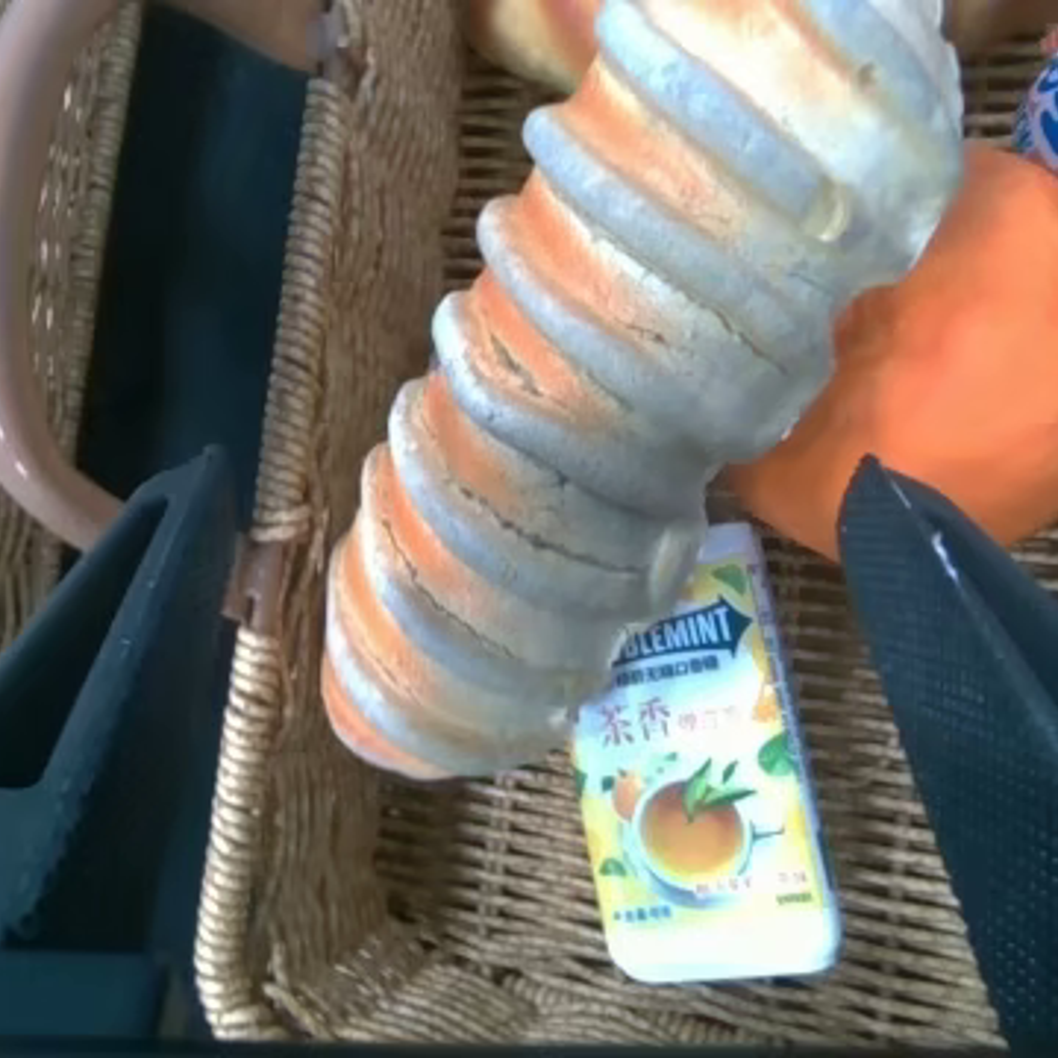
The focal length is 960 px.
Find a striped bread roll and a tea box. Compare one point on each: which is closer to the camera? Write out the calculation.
Striped bread roll: at (633, 383), depth ~ 12.7 cm
Tea box: at (706, 765), depth ~ 17.0 cm
Compare the depths: 12.7 < 17.0
Closer: striped bread roll
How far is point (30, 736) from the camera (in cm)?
8.7
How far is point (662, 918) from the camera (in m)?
0.17
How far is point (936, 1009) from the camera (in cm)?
19.3
